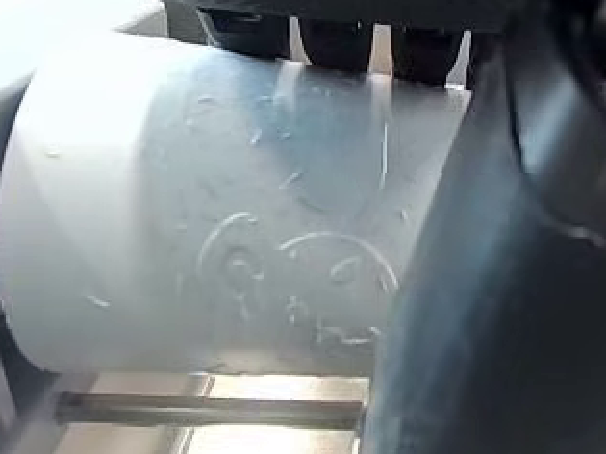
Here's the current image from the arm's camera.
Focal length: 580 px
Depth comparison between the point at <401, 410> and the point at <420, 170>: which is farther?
The point at <420, 170>

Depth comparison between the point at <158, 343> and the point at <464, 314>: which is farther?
The point at <158, 343>

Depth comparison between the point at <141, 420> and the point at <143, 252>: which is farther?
The point at <141, 420>

